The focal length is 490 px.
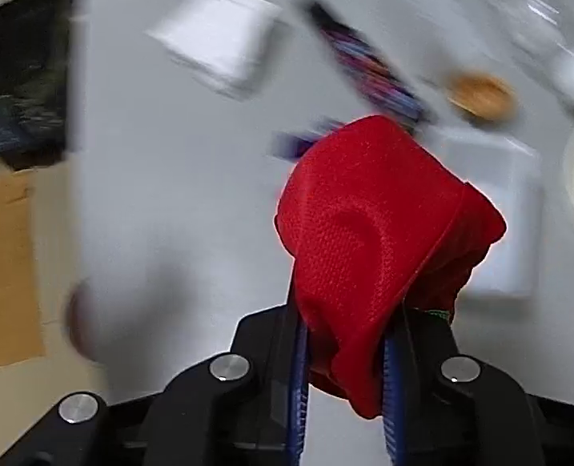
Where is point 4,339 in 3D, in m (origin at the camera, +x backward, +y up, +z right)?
(-1.184, -0.319, -0.782)

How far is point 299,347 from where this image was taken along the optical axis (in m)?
0.093

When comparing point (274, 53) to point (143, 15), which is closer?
point (274, 53)

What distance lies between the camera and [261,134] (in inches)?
11.55

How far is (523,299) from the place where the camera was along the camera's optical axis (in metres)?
0.231

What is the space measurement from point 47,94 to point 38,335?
0.623 metres

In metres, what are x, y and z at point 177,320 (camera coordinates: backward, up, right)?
(-0.259, -0.048, -0.059)

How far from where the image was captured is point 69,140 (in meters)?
1.322

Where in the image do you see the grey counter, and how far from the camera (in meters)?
[194,243], 0.274 meters

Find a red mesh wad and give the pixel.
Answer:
(379, 211)

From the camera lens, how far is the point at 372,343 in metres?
0.095

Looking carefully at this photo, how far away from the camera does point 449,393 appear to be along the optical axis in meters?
0.076

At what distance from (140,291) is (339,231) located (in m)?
0.196

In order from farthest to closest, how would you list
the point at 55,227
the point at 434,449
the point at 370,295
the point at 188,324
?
1. the point at 55,227
2. the point at 188,324
3. the point at 370,295
4. the point at 434,449

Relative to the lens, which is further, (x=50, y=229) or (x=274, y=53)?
(x=50, y=229)

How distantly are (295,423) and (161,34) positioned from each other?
304 millimetres

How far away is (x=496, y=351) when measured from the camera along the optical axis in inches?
8.86

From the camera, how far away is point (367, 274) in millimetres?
96

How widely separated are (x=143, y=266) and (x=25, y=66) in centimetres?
103.4
